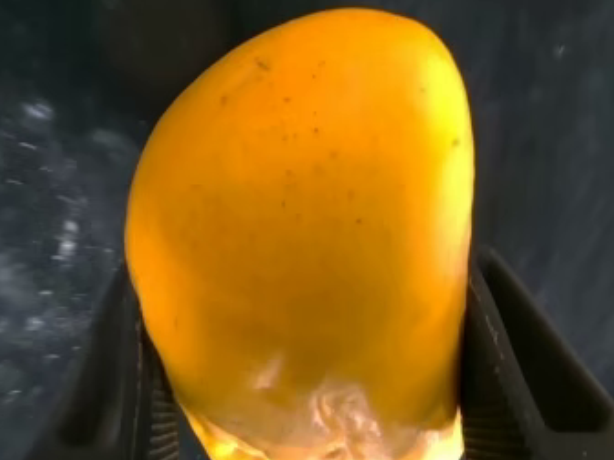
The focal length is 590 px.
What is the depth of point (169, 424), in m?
0.093
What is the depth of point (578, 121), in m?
0.265
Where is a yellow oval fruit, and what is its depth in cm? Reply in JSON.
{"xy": [296, 227], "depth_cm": 7.7}
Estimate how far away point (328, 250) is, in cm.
7.8
